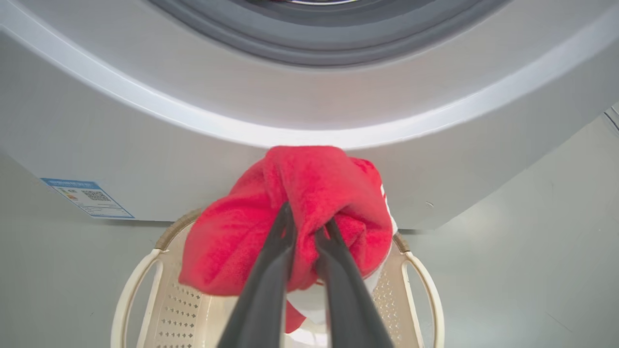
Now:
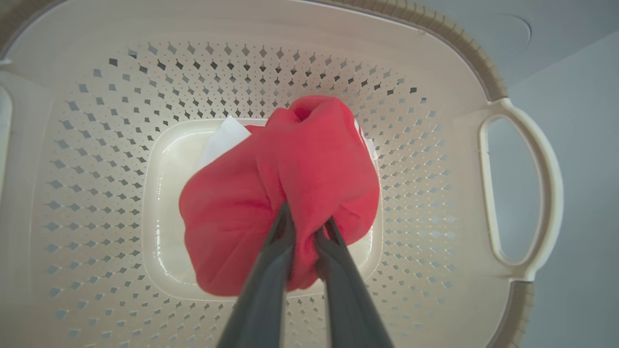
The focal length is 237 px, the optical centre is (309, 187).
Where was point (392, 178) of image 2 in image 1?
[388, 304]
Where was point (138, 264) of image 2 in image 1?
out of view
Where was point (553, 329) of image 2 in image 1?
out of view
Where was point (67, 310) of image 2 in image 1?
out of view
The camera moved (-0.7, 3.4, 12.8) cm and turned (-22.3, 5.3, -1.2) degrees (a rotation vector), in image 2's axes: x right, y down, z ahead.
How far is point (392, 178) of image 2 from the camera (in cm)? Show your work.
In image 1: (388, 304)
Lens distortion: small
Without the rotation = (388, 304) rotated by (22.3, -5.3, 1.2) degrees = (356, 203)
Shift in x = 356 - 392 = -36 px
Pixels from centre = 356 - 309 = 47 px
Depth = (focal length * move right - pixels from centre * move ahead) / shift = (237 * (-0.7) - 47 * 12.8) / (-36) = (-165.9 - 601.6) / (-36) = -767.5 / (-36) = 21.3 cm
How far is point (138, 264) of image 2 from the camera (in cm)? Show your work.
In image 1: out of view, so can't triangulate
Depth by eye: about 20.1 cm
